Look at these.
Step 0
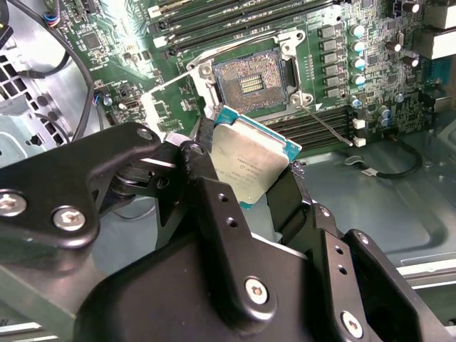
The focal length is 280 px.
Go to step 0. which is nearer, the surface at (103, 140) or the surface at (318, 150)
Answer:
The surface at (103, 140).
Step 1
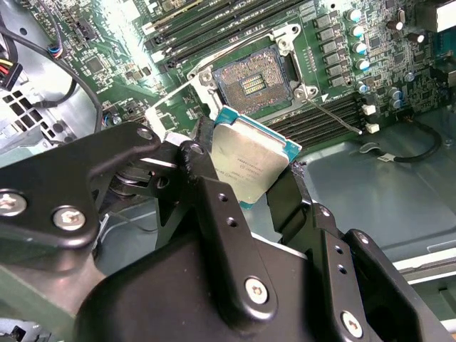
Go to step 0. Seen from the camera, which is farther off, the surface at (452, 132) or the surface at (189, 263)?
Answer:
The surface at (452, 132).
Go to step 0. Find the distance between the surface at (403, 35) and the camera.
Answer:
22.7 centimeters.
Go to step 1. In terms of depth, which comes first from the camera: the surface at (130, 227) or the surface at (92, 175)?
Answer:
The surface at (92, 175).
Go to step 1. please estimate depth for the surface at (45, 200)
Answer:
6.2 centimeters.
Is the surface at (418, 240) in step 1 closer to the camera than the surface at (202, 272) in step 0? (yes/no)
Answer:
No.
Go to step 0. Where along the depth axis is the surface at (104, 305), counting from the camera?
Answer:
5.3 centimeters.
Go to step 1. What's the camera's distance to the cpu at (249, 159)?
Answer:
14.4 centimeters.
